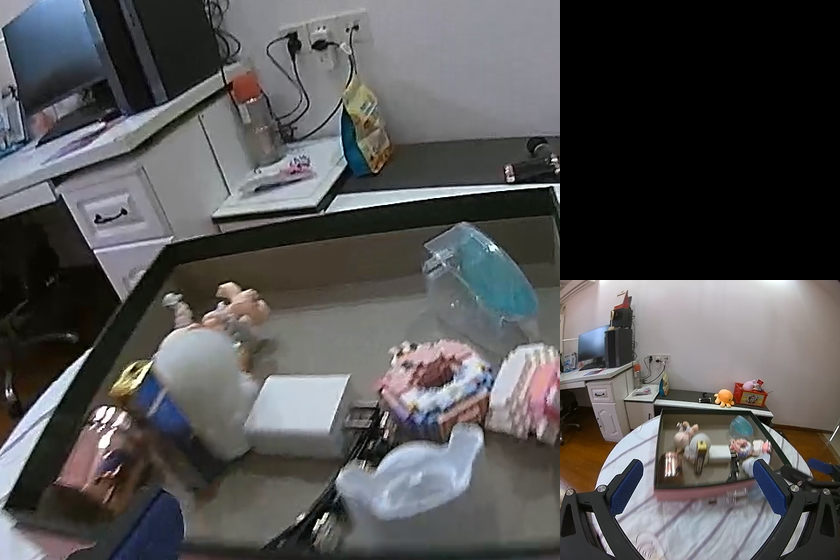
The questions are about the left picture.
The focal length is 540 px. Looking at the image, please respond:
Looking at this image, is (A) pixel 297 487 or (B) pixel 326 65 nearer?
(A) pixel 297 487

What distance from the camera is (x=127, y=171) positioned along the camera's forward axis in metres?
1.150

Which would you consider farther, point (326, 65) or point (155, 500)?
point (326, 65)

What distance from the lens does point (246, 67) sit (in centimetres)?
144.2

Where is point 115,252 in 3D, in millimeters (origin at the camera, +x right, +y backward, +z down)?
(-419, -1322, -75)

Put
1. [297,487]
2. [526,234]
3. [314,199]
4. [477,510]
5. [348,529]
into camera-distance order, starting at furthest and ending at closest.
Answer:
[314,199]
[526,234]
[297,487]
[348,529]
[477,510]

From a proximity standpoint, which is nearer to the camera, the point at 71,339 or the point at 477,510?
the point at 477,510

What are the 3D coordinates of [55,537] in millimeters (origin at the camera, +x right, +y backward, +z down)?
(-114, -221, 115)

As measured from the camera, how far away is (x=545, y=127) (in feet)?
3.955

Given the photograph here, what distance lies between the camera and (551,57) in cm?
110.6

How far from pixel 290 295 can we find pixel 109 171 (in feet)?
3.019

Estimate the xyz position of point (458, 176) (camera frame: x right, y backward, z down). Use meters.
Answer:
(0.389, -1.144, -0.238)

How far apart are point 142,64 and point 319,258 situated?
105.8 cm

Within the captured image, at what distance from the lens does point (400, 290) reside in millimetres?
346

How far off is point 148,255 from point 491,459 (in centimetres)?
115.1

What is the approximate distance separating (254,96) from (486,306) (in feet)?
4.088

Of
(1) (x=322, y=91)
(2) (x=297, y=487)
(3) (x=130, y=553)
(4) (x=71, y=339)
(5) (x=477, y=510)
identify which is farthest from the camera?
(4) (x=71, y=339)

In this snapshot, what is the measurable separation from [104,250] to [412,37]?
3.059ft

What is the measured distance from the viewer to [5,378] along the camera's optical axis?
6.506 feet

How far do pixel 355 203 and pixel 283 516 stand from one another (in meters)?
1.012

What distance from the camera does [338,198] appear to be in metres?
1.243

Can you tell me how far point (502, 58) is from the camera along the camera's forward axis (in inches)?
45.94

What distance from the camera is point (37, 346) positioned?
209.1 centimetres
